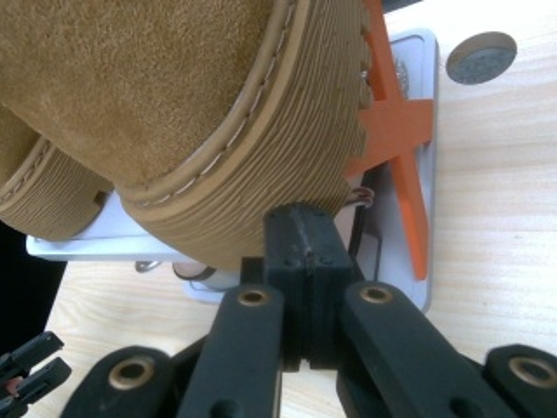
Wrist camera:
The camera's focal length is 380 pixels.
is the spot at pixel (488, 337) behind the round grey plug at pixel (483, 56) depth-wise no
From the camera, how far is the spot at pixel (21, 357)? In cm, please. 36.4
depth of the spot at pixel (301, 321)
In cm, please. 8.2
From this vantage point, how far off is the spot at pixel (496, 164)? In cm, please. 27.6
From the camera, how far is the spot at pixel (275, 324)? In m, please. 0.066
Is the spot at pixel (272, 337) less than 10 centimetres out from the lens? yes
